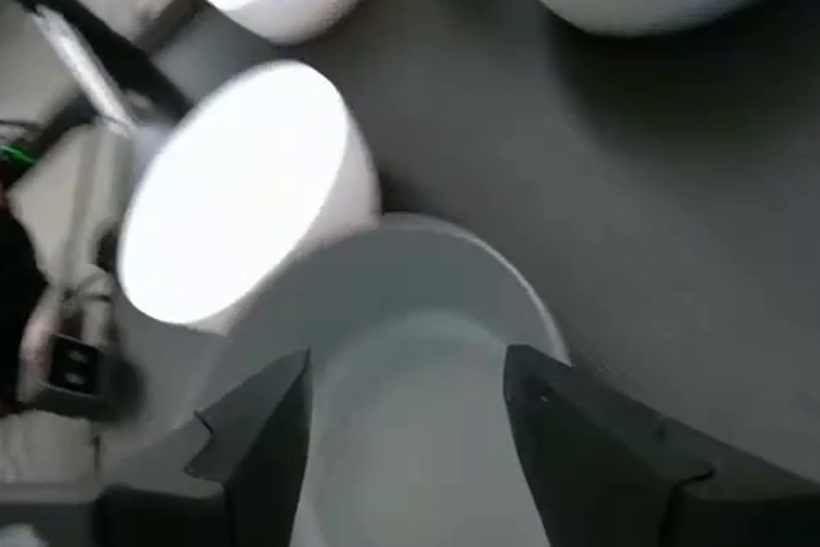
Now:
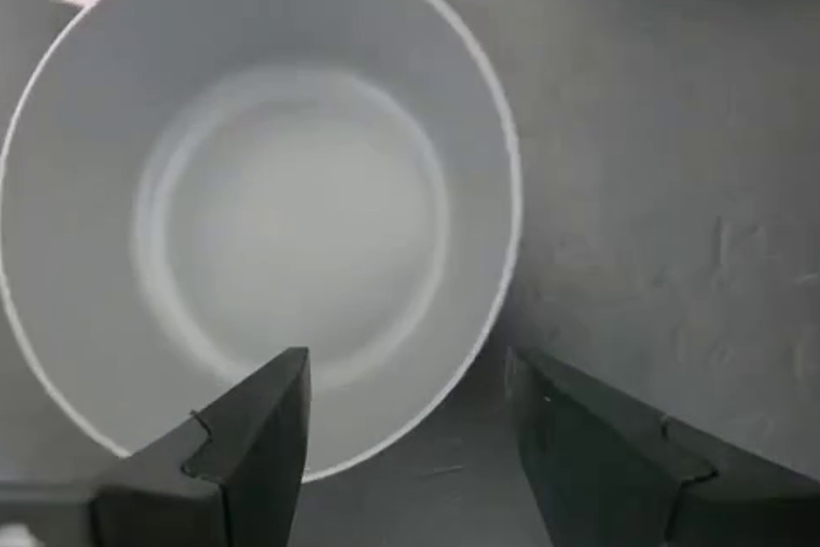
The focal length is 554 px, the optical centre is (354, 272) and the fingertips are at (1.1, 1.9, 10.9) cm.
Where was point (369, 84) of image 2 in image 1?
[457, 317]
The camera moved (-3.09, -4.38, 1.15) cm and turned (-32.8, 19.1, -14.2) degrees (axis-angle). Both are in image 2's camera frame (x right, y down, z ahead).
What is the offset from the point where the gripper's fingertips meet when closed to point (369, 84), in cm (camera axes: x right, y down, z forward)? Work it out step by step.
Match in image 1: (457, 317)
Lens distortion: small
Corrected for the turn = (457, 317) rotated by (32.8, -19.1, 14.2) degrees = (296, -20)
Parallax in y = -20 − 84 = -104 px
Pixels from centre = -20 − 272 = -292 px
Depth = (focal length × move down − pixels from centre × move ahead) / parallax = (554 × (-4.38) − (-292) × 1.15) / (-104) = (-2426.52 − (-335.8)) / (-104) = -2090.72 / (-104) = 20.1 cm
Right of the camera = (x − centre x) × depth / focal length = (369 − 354) × 20.1 / 554 = 0.5 cm
Down from the camera = (y − centre y) × depth / focal length = (84 − 272) × 20.1 / 554 = -6.8 cm
From the fingertips = (right, down, depth) − fingertips = (0.5, -6.8, 20.1) − (1.1, 1.9, 10.9) = (-0.6, -8.7, 9.2) cm
If I closed now, would that point be between the fingertips? no
